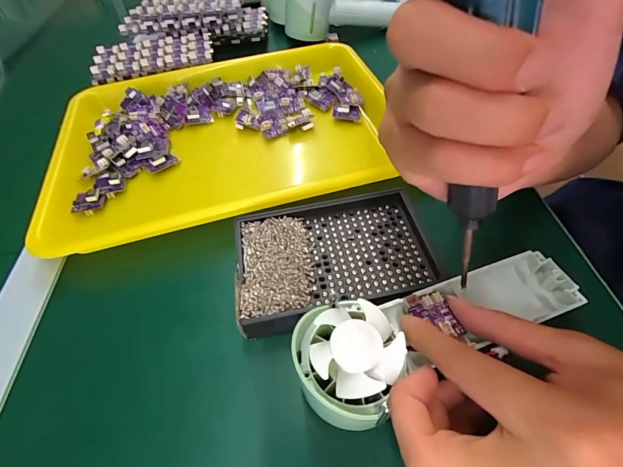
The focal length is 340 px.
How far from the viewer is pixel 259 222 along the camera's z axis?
0.851 feet

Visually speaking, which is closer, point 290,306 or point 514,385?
point 514,385

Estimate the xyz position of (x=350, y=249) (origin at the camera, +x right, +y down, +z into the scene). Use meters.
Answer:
(0.028, 0.012, 0.248)

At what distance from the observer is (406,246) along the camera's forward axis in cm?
24.7

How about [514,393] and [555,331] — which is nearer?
[514,393]

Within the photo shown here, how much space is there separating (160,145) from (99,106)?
0.408 ft

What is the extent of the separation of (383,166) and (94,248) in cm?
23.5

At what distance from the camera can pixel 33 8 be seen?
906 millimetres

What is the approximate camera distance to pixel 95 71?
399 mm

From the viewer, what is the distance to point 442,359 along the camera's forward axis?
15.6 cm

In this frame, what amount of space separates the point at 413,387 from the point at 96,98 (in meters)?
0.433

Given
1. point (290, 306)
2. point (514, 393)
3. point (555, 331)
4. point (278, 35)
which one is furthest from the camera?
point (278, 35)

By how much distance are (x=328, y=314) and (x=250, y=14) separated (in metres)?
0.473

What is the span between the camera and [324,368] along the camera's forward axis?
0.539 ft

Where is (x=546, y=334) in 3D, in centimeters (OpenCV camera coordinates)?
(11.5, 5.0, 16.4)

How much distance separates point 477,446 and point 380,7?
20.84 inches

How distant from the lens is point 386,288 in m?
0.227

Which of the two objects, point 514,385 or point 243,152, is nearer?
point 514,385

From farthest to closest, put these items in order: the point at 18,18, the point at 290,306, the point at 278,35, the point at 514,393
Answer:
the point at 18,18, the point at 278,35, the point at 290,306, the point at 514,393

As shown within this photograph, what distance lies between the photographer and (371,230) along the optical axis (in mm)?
259

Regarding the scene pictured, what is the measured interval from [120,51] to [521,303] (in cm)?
50.7

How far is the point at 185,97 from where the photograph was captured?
1.277ft

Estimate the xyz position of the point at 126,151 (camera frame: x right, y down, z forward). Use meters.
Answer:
(-0.180, -0.079, 0.327)
